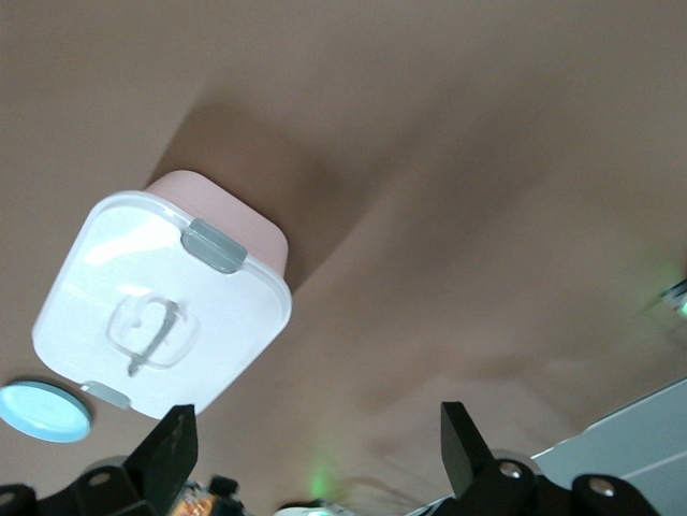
> How far does the hand need to go straight ahead to be even with the box at (161, 312)?
Options: 0.321 m | 0.153 m | 0.675 m
0.321 m
> How far must I translate sideways so my jaws align with the box at (161, 312)?
Options: right by 0.202 m | left by 0.202 m
left by 0.202 m
